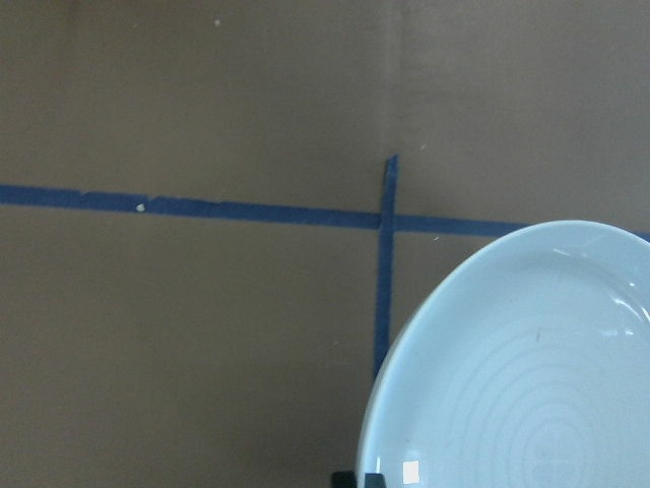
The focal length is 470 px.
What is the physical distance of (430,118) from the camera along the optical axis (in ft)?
0.969

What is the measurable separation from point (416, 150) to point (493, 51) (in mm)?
89

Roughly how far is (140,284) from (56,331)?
0.046m

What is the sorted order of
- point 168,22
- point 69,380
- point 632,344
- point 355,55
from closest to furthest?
point 632,344 < point 69,380 < point 168,22 < point 355,55

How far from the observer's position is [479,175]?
0.300 metres

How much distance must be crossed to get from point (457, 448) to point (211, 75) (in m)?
0.225

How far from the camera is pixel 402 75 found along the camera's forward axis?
29.3cm

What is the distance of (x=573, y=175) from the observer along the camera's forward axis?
0.316 meters

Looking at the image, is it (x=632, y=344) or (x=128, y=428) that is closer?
(x=632, y=344)

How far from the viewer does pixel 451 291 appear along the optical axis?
17.9 centimetres

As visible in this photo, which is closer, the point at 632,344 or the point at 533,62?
the point at 632,344

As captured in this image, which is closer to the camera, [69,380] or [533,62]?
[69,380]

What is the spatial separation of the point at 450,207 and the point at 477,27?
0.398ft

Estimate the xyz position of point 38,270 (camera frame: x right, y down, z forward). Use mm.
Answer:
(-146, 12, 239)

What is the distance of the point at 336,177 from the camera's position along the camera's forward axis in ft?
0.914

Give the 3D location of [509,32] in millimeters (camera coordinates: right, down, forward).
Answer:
(122, -143, 314)

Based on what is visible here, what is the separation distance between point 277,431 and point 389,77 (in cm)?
21.8

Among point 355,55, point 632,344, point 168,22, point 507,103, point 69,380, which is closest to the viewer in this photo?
point 632,344

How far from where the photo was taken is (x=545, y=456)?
0.632ft

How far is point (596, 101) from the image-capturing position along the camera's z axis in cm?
32.5

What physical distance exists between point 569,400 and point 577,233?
70 mm

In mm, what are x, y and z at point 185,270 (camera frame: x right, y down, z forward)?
(-76, 13, 255)

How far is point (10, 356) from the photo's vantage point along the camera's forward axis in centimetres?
23.3
